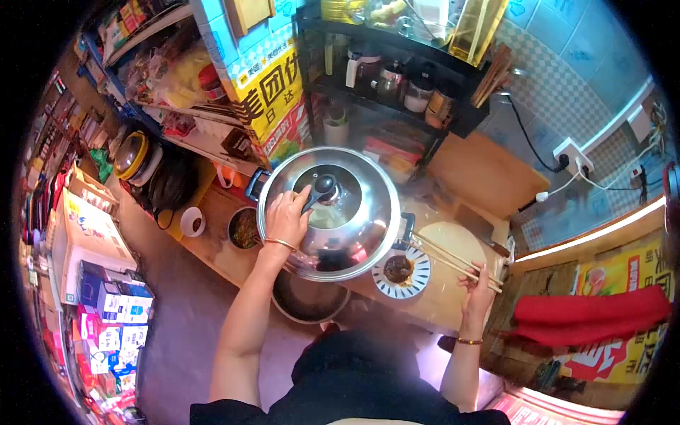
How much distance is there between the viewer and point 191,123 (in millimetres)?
705

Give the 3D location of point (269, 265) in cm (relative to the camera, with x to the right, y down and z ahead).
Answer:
(-13.5, 7.1, 33.3)

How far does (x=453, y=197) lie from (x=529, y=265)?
56.7 centimetres

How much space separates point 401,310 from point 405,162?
51.2cm

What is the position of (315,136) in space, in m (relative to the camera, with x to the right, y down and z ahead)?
(-0.132, -0.307, 0.737)

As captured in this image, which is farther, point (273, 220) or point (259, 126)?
point (259, 126)

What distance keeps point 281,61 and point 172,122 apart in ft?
2.391

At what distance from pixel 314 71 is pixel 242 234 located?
0.741 meters

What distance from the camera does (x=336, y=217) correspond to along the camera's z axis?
63.7cm

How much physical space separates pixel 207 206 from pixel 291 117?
2.565ft

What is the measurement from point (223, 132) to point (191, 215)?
1.529ft

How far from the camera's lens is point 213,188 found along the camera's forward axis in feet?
3.407

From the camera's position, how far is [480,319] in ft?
1.122

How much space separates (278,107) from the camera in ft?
1.537

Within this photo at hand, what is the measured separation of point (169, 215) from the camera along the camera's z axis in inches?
38.22

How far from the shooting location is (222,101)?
16.09 inches

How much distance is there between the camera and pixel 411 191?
0.790 m

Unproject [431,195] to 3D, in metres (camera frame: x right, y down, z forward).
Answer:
(0.309, -0.101, 0.804)

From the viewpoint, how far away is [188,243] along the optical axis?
0.939 m
